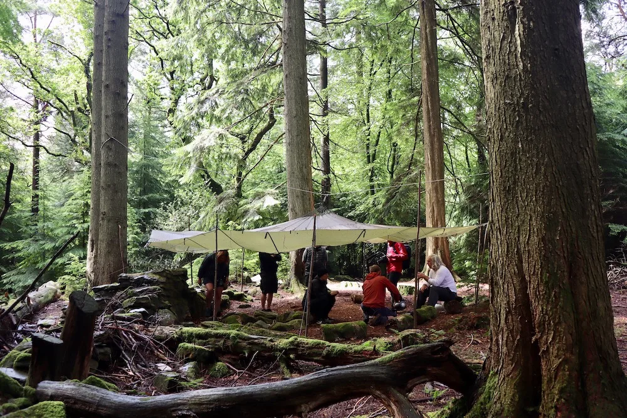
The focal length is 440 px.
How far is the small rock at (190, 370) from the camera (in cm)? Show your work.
Edges: (179, 370), (200, 370)
Physical size ~ 18.3 cm
Size in pixels = 200 - 179 = 21 px
Depth = focal length * physical size / size in pixels = 440 * 18.3 / 21 = 383.4 cm
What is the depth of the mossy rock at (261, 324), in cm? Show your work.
Edges: (252, 323), (270, 327)
Physical size ~ 23.6 cm
Size in pixels = sqrt((270 - 252)**2 + (327 - 323)**2) = 18 px
Depth = focal length * physical size / size in pixels = 440 * 23.6 / 18 = 576.9 cm
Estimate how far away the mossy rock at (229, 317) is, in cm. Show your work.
Edges: (220, 319), (241, 319)
Physical size ~ 30.0 cm
Size in pixels = 241 - 220 = 21 px
Depth = focal length * physical size / size in pixels = 440 * 30.0 / 21 = 628.6 cm
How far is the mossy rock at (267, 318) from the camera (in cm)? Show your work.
Edges: (253, 315), (278, 320)
Physical size ~ 37.8 cm
Size in pixels = sqrt((278 - 253)**2 + (320 - 315)**2) = 25 px
Depth = focal length * physical size / size in pixels = 440 * 37.8 / 25 = 665.3 cm
